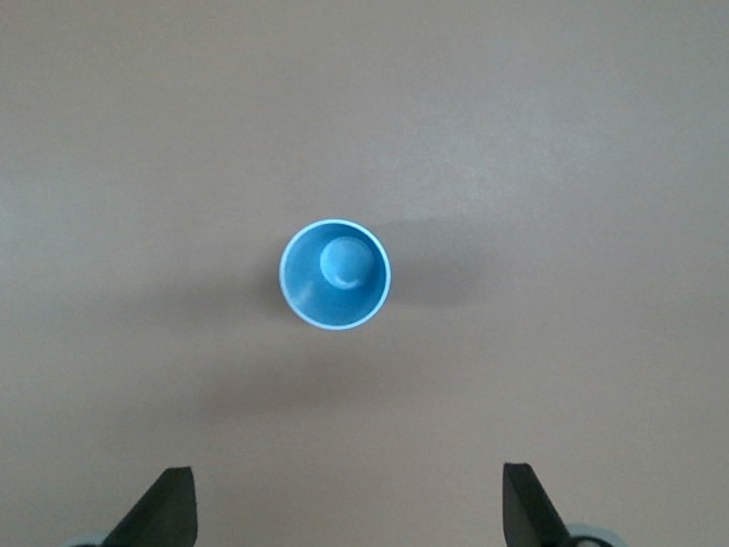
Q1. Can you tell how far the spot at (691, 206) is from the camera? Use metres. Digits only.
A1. 0.465

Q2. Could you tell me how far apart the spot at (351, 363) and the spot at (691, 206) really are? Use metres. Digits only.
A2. 0.338

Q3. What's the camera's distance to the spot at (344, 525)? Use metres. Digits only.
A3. 0.515

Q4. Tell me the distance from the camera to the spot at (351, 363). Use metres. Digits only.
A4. 0.498

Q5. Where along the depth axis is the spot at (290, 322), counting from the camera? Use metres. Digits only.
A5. 0.497

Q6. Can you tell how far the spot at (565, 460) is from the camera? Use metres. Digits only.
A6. 0.495

